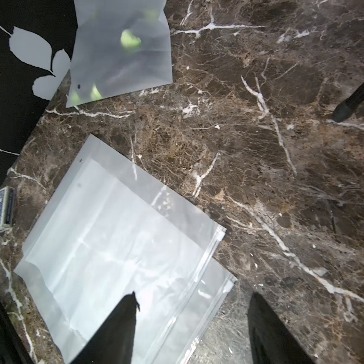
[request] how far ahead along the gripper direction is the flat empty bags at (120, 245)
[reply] 18.3 cm
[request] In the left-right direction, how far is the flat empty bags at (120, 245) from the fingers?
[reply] Left 10.7 cm
